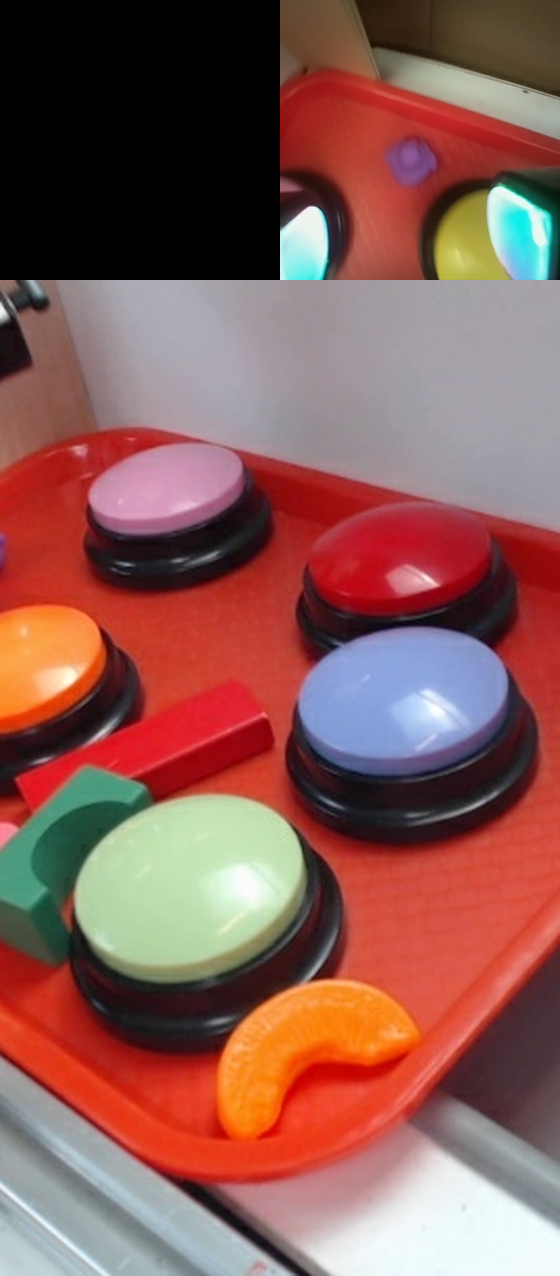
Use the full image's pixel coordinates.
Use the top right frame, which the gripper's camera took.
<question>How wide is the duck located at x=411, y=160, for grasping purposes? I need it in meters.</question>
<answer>~0.030 m</answer>
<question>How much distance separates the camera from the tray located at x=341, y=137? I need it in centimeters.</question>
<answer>~16.7 cm</answer>
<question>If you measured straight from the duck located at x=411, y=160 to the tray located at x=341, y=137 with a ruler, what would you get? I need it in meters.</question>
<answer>~0.062 m</answer>
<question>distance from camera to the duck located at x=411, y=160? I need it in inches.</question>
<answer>~5.4 in</answer>
